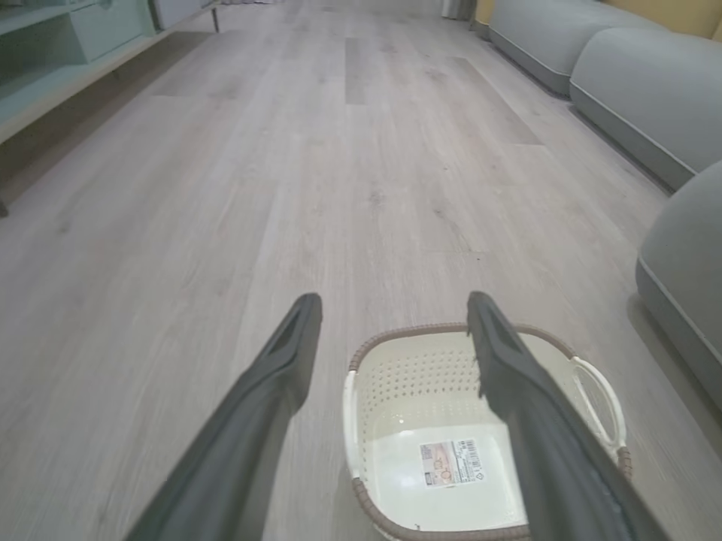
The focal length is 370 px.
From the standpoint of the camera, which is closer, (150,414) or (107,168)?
(150,414)

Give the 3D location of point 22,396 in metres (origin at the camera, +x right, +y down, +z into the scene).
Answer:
(-0.519, 0.194, 0.603)

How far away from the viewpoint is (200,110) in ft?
4.67

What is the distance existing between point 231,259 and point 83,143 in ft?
2.64

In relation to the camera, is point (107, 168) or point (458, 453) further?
point (107, 168)

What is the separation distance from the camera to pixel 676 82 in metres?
0.99

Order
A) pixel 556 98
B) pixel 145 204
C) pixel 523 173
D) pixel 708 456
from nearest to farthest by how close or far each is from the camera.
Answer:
pixel 708 456 < pixel 145 204 < pixel 523 173 < pixel 556 98

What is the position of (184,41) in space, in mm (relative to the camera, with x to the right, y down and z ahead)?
(-1034, -1344, 2192)

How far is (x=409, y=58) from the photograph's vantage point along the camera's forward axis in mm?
2161

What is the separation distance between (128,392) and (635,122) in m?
1.59

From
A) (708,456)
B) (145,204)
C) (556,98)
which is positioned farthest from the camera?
(556,98)

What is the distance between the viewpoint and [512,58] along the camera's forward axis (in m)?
2.20

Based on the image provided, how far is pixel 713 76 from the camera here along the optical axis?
885 mm

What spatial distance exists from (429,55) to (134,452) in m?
2.47

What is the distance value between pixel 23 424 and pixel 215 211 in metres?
0.55

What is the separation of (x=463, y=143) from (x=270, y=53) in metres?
1.40

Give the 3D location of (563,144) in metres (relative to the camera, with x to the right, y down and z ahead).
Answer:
(0.778, -0.488, 1.318)

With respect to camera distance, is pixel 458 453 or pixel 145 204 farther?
pixel 145 204

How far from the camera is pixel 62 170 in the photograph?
3.580 feet

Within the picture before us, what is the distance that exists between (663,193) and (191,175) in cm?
145.2

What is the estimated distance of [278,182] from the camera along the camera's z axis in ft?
3.46

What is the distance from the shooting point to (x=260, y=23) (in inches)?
105.71

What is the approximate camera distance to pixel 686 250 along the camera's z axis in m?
0.54
